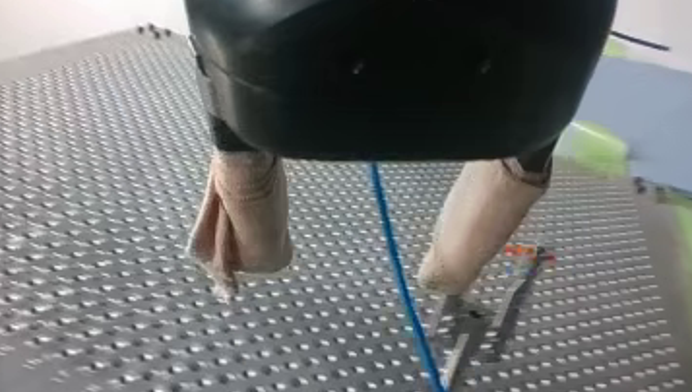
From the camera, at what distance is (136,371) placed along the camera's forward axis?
1.127 ft

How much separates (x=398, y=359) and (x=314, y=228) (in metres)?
0.169

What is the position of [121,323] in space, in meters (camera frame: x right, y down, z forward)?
(-0.145, 0.082, 0.376)

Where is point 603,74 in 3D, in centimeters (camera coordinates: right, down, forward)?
(47.9, -22.5, 111.8)

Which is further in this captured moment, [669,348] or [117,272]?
[669,348]

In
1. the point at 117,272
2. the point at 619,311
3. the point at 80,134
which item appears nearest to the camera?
the point at 117,272

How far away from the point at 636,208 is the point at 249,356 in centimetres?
55.9

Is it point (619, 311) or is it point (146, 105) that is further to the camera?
point (146, 105)

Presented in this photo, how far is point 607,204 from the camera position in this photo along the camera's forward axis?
723 millimetres

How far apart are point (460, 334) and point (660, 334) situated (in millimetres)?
321

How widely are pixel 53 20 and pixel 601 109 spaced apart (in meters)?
1.345

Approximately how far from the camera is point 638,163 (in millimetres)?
862

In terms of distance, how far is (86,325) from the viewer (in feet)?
1.209

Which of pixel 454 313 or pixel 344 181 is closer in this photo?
pixel 454 313

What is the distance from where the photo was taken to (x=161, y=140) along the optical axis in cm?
61.9

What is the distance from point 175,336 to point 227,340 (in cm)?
3.3

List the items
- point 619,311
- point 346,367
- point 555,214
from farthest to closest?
point 555,214
point 619,311
point 346,367

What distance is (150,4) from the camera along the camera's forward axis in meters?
1.445

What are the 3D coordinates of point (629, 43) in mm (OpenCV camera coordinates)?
(555, -298, 1183)

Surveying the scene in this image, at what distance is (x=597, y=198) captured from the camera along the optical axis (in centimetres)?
73.3

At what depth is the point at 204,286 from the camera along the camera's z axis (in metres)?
0.426

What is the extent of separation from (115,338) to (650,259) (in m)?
0.525

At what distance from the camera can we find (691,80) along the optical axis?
113.1cm
